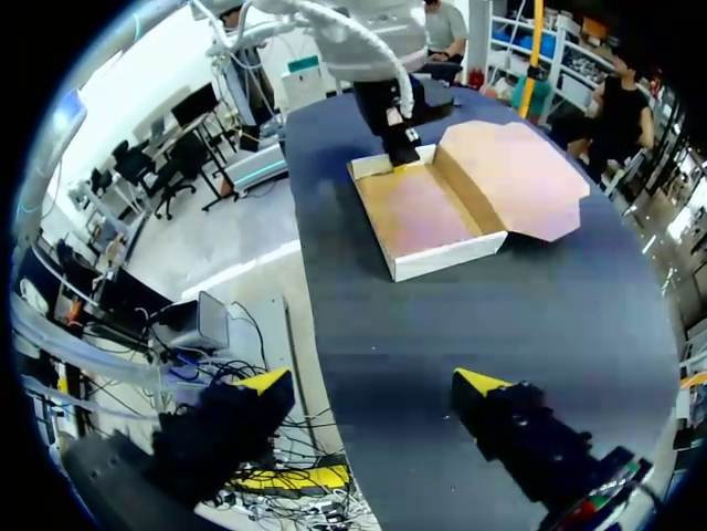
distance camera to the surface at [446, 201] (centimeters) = 31
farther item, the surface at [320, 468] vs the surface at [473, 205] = surface at [320, 468]
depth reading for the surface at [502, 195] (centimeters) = 25
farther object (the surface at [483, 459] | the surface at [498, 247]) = surface at [498, 247]
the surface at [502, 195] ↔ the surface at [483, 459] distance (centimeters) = 31
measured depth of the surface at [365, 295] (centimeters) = 26
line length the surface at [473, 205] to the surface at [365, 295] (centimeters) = 19
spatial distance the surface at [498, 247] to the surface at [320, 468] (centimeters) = 97
